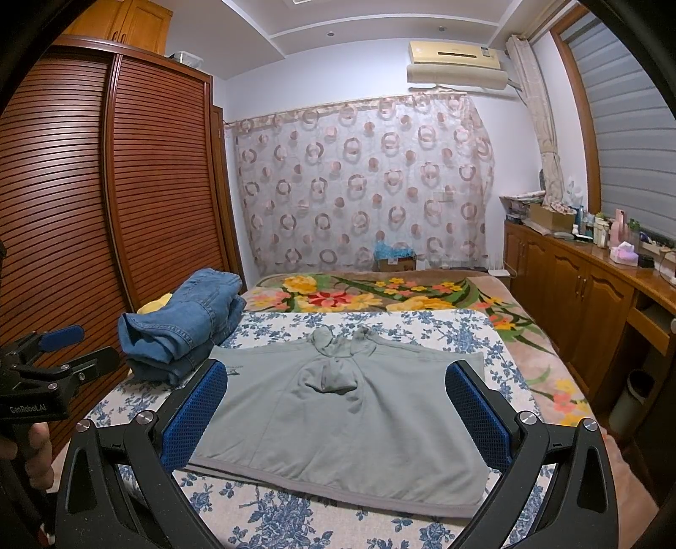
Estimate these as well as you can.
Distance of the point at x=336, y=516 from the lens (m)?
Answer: 0.100 m.
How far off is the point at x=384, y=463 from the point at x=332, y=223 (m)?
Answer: 1.500 m.
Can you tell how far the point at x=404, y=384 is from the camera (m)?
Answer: 0.192 m.
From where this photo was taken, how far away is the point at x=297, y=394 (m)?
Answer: 0.190 m.
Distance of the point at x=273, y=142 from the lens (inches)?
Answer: 53.3 in.
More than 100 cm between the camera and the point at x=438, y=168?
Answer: Yep.
